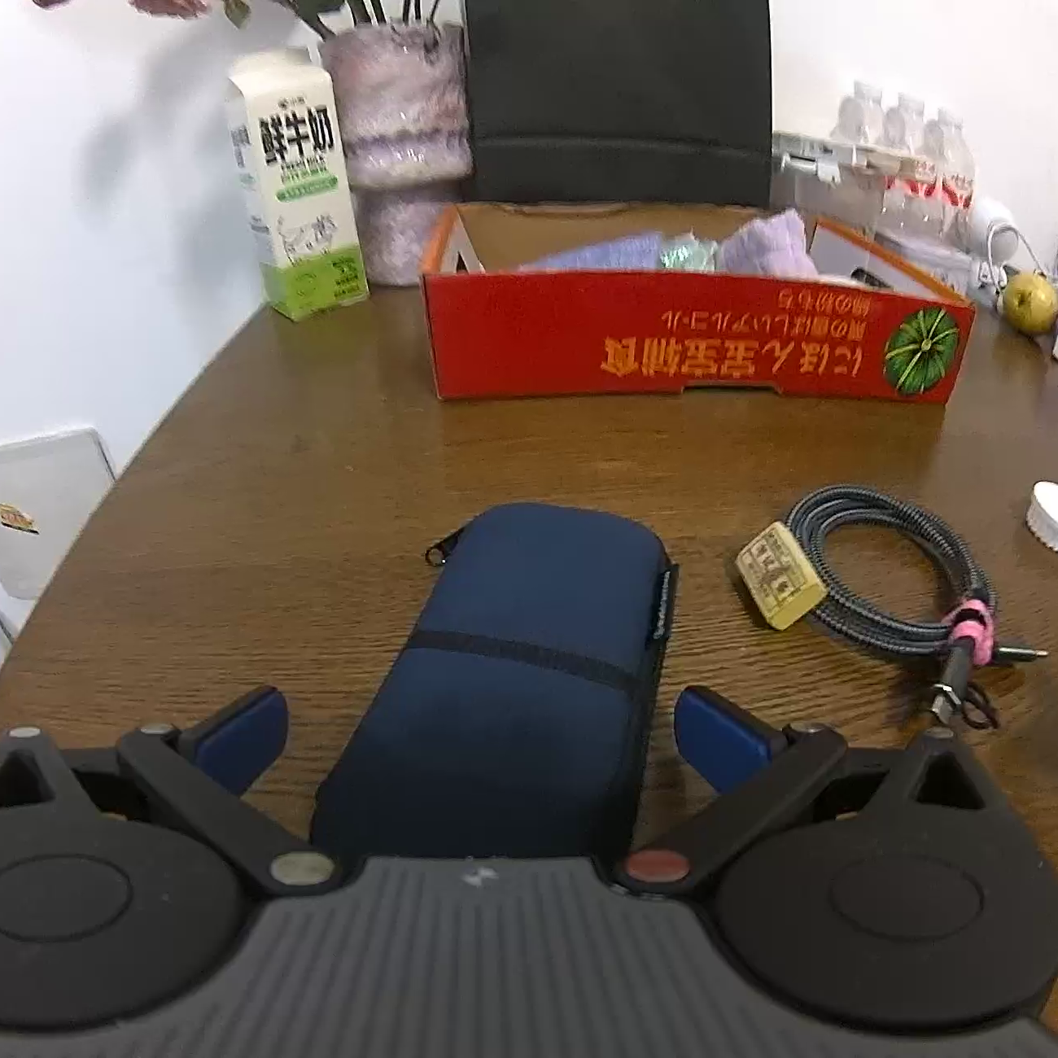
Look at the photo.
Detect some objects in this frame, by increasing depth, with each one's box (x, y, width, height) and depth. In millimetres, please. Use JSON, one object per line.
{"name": "small yellow block", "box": [737, 522, 90, 108], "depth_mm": 184}
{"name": "coiled gray braided cable", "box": [786, 485, 210, 172], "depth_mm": 219}
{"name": "red cardboard box", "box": [422, 203, 553, 200], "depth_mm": 289}
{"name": "milk carton", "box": [228, 51, 140, 269], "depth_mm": 354}
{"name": "pink flower vase", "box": [320, 24, 152, 262], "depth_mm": 378}
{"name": "black monitor", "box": [464, 0, 308, 205], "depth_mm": 396}
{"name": "clear plastic bottle", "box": [854, 81, 31, 63], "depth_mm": 402}
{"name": "clear plastic bottle", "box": [880, 94, 45, 60], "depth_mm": 424}
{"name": "clear plastic bottle", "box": [829, 96, 39, 48], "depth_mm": 444}
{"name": "clear plastic bottle", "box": [903, 184, 41, 55], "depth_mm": 460}
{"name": "clear plastic bottle", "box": [877, 177, 30, 57], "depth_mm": 471}

